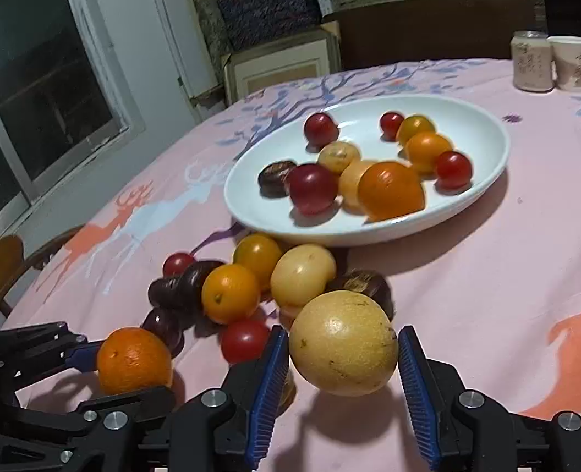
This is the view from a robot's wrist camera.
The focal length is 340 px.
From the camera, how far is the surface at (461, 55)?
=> 107.8 cm.
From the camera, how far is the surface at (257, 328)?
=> 17.9 cm.
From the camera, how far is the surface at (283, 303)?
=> 18.6 cm.
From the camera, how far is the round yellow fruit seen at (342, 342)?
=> 10.6 cm.
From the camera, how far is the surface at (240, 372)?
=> 9.2 cm.
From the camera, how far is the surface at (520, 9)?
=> 83.5 cm.
